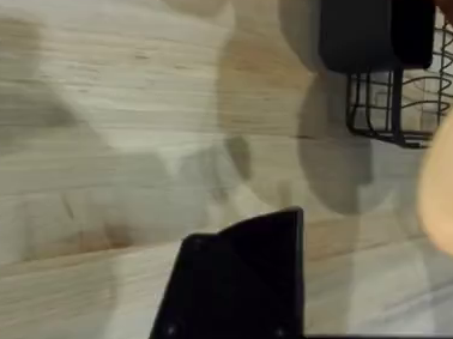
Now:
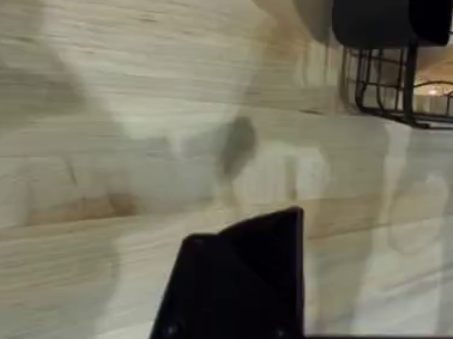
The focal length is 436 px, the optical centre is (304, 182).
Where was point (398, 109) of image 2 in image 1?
[388, 129]
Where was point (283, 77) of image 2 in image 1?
[274, 104]
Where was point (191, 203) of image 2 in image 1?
[187, 231]
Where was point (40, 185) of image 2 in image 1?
[37, 220]
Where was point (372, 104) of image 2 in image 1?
[362, 126]
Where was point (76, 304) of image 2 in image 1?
[75, 338]
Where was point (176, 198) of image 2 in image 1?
[172, 227]
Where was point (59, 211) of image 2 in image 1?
[57, 245]
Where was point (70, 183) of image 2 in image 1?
[67, 218]
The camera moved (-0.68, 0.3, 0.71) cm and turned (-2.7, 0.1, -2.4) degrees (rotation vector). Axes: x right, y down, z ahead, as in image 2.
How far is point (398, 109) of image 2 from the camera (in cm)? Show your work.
Same point in image 1: (388, 129)
Lens distortion: small
Corrected for the turn = (388, 129) rotated by (2.7, -0.1, 2.4) degrees = (390, 112)
Disparity in x = 390 - 398 = -8 px, too small to triangulate
Depth ≈ 53.5 cm
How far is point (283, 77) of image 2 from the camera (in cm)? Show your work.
Same point in image 1: (274, 104)
Lens distortion: small
Corrected for the turn = (274, 104) rotated by (2.7, -0.1, 2.4) degrees = (277, 81)
Disparity in x = 277 - 283 = -6 px, too small to triangulate
Depth ≈ 41.2 cm
